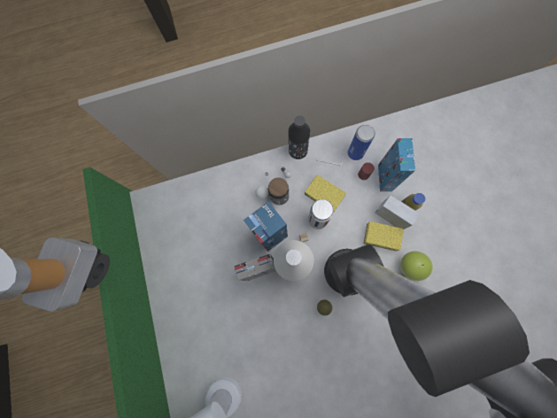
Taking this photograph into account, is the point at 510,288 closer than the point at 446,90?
Yes

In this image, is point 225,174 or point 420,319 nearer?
point 420,319

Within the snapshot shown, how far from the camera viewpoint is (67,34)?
6.269 feet

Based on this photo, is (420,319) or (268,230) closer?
(420,319)

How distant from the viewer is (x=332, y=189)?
875 mm

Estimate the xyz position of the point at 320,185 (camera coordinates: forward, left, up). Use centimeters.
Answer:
(88.0, -12.7, 7.3)

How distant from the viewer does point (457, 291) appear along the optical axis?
34.0 centimetres

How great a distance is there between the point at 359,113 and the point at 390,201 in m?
0.727

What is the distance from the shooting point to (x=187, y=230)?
89.1 centimetres

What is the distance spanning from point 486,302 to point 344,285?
360 mm

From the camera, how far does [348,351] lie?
788 mm

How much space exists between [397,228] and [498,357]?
0.552 meters

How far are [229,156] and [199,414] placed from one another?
1.050 meters

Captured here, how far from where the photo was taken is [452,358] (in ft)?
0.972

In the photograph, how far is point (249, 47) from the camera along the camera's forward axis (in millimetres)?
1820

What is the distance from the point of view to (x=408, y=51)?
1041 mm

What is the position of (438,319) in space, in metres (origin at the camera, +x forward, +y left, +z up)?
(0.315, -0.176, -0.121)
